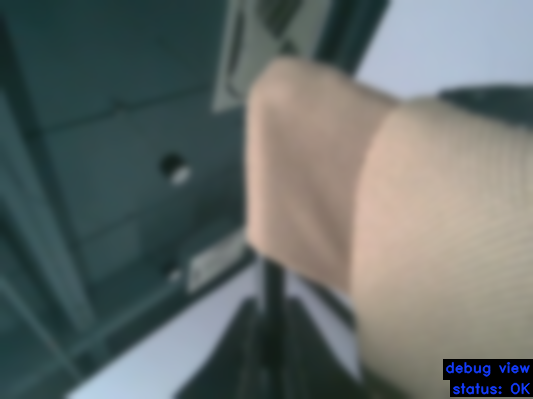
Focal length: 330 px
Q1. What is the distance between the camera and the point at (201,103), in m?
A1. The image puts the point at (201,103) at a depth of 3.04 metres.

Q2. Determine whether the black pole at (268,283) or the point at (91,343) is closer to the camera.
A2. Between the black pole at (268,283) and the point at (91,343), the lens is nearest to the black pole at (268,283).

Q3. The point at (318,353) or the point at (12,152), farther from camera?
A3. Of the point at (318,353) and the point at (12,152), the camera is farther from the point at (12,152).

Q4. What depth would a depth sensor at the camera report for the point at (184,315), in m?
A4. Looking through the camera, the point at (184,315) is about 0.86 metres away.

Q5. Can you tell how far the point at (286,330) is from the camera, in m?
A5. The distance from the camera to the point at (286,330) is 0.08 metres.

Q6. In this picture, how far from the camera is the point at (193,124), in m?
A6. The depth at the point at (193,124) is 3.13 metres.

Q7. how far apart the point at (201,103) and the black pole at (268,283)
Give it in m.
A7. The straight-line distance between the point at (201,103) and the black pole at (268,283) is 3.15 metres.

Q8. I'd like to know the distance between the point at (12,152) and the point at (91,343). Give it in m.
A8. In the real scene, the point at (12,152) and the point at (91,343) are separated by 2.51 metres, point to point.

